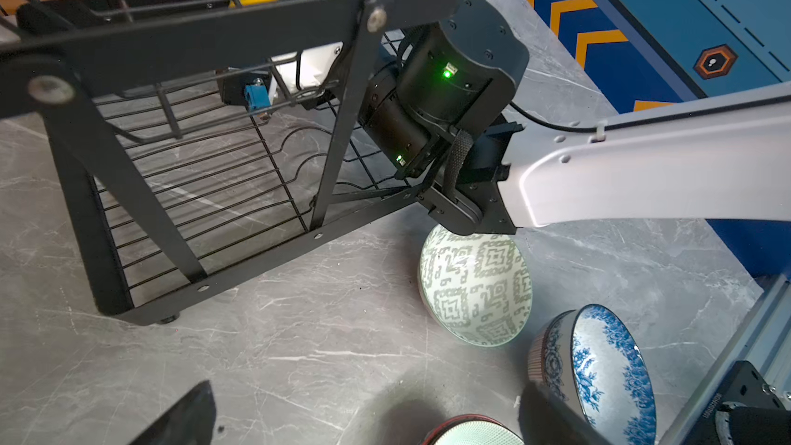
Direction to move the gripper sideways, away from the blue floral bowl located at [585, 339]: left.
Decreasing the gripper's distance from the grey-green geometric bowl located at [473, 269] requires a lateral move to the right.
In image terms, the vertical direction the blue floral bowl located at [585, 339] must move to reach the grey-green geometric bowl located at [473, 269] is up.
